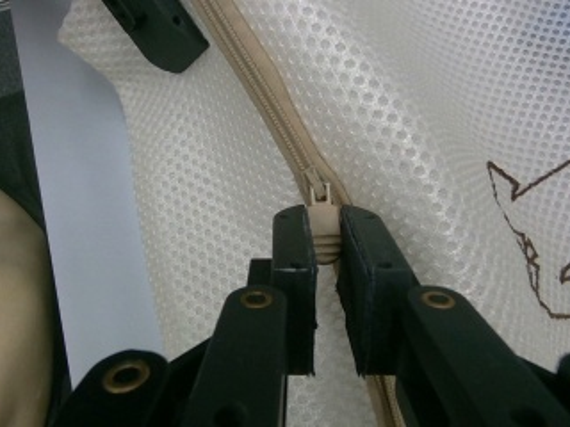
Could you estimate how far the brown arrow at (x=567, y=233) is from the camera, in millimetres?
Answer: I'd say 143 mm.
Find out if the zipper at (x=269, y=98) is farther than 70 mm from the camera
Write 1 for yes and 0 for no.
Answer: 1
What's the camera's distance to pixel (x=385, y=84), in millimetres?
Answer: About 111 mm from the camera.
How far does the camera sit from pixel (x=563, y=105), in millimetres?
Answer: 158 mm or so.
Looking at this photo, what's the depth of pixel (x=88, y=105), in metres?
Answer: Its depth is about 0.178 m.
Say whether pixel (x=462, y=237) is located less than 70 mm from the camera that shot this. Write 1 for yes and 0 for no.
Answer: 0
